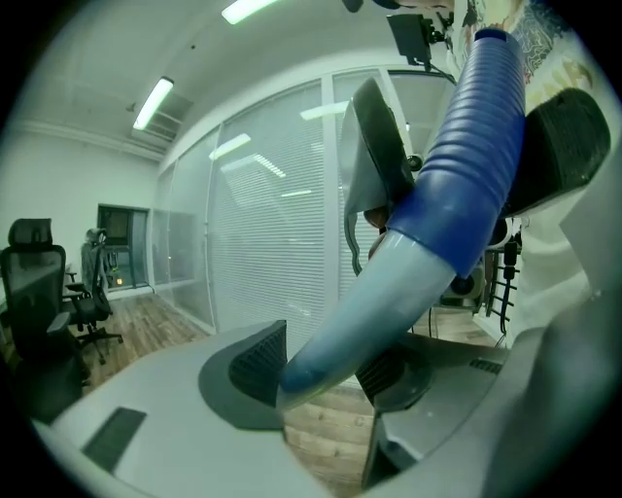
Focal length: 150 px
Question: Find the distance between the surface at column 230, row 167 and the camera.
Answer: 120.9 centimetres

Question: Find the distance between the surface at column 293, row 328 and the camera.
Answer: 100.1 centimetres

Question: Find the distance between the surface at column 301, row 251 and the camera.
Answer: 96.4 centimetres

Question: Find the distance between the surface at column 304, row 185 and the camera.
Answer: 94.8 centimetres

